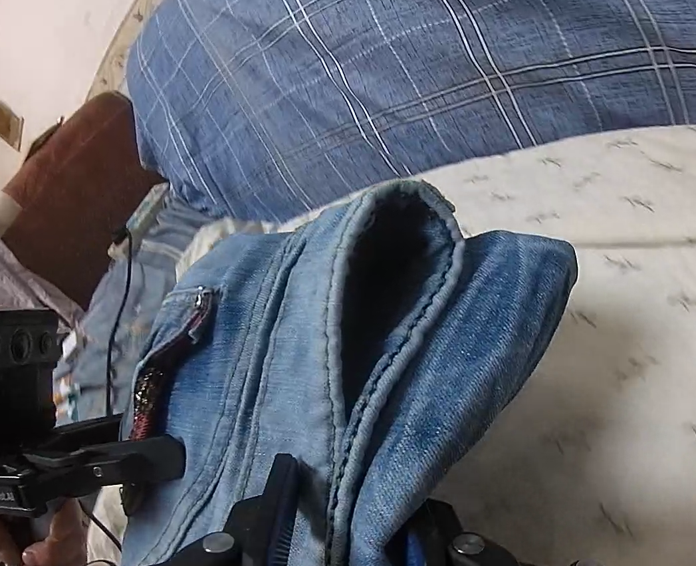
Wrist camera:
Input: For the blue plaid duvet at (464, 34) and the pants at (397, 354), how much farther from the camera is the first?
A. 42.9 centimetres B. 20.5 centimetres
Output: B.
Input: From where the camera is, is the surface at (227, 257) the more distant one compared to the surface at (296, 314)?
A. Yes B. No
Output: A.
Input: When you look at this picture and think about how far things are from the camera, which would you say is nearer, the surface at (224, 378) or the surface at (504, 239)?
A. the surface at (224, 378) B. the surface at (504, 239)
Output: B.
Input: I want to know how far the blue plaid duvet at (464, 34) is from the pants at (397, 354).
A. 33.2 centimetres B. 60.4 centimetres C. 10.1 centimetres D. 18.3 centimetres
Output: A.
